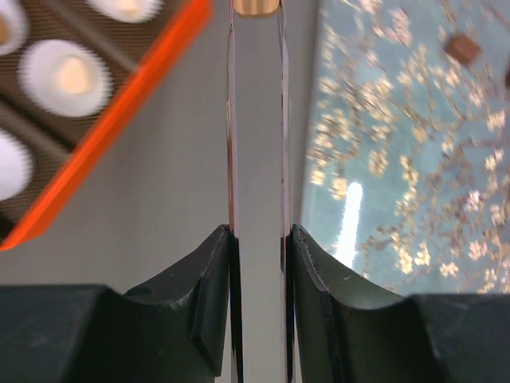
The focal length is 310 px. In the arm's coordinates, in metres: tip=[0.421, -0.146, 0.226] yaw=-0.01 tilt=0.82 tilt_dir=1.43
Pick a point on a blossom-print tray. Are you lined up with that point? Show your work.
Blossom-print tray: at (406, 201)
Where the gripper would land if lowered vertically: (237, 198)
Gap right in the picture ≈ 0.202 m
Gap up in the picture ≈ -0.006 m
Picture right, in the arm's axes = (cos(yaw), sin(yaw)) = (cos(-0.01), sin(-0.01)) = (1.000, -0.010)
Picture up, in the arm's axes = (-sin(yaw), cos(yaw)) = (0.010, 1.000)
Move = gap right · picture right + gap up · picture up = 0.202 · (1.000, -0.010) + (-0.006) · (0.010, 1.000) = (0.202, -0.008) m
New position = tip + move = (0.421, -0.146) + (0.202, -0.008) = (0.623, -0.154) m
Distance to move = √(0.202² + (-0.008)²) = 0.202 m
Lined up (within 0.02 m)? 0.202 ≥ 0.02, so no
